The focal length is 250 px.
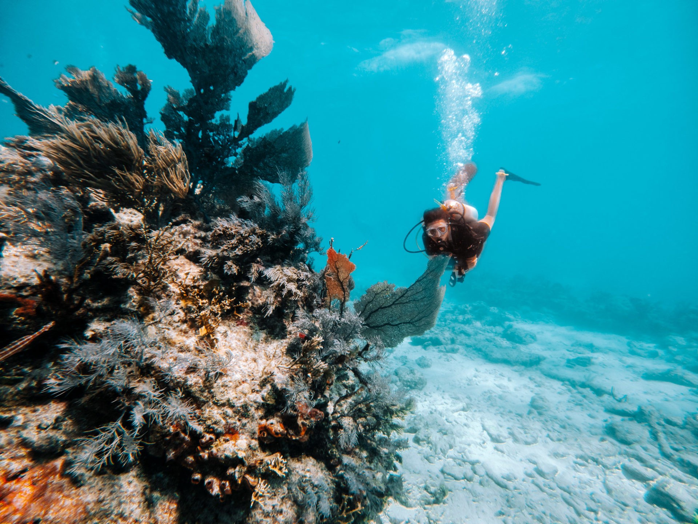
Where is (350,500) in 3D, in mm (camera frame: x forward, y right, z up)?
(2727, 21, -2558)

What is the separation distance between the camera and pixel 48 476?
4.89 ft

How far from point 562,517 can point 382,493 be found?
6.51 metres

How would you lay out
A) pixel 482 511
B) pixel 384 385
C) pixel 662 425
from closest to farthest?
pixel 384 385 < pixel 482 511 < pixel 662 425

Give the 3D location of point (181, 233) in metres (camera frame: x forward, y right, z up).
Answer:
(3.16, -2.08, 0.36)

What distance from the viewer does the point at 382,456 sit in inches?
133

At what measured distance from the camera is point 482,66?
118 feet

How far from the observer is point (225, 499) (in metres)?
1.97

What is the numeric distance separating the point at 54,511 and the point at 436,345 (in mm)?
17065

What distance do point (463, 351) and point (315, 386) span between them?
15.6 metres

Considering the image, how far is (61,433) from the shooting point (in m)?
1.60

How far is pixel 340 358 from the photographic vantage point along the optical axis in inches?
114

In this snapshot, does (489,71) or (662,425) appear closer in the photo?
(662,425)

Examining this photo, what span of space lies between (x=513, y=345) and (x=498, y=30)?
122 ft

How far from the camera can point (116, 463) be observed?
69.0 inches

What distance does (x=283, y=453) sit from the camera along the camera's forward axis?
2.39 m

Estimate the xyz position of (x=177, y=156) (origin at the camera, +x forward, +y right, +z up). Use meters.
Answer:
(3.01, -2.03, 1.25)

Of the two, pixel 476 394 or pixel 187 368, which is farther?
pixel 476 394

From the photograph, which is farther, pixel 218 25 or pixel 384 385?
pixel 218 25

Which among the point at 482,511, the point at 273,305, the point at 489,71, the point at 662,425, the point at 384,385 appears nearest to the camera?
the point at 273,305

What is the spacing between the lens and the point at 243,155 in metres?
4.55

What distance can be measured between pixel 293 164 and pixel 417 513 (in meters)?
7.74

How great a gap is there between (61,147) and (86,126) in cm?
39
